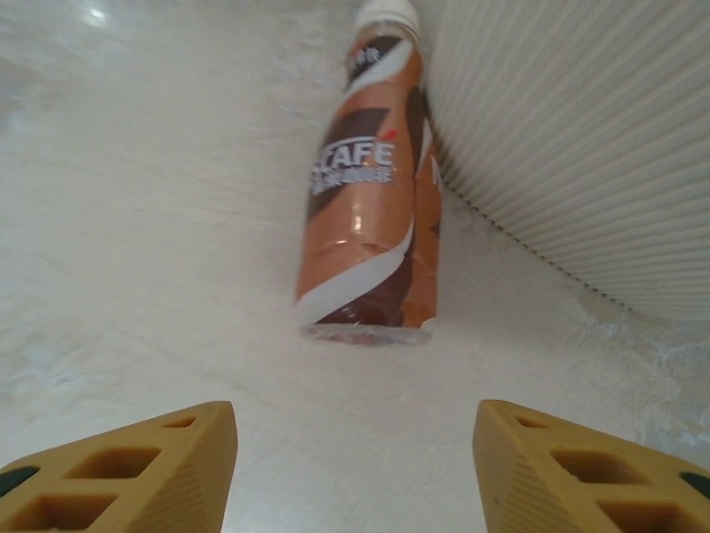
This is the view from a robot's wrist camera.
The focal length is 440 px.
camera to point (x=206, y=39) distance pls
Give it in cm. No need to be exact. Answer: 23
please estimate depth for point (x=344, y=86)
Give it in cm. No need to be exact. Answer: 23
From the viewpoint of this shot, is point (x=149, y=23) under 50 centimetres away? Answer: Yes.
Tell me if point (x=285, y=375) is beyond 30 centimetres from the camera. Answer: No.
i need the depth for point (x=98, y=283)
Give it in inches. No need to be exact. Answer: 8
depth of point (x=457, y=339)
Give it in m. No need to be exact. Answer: 0.22
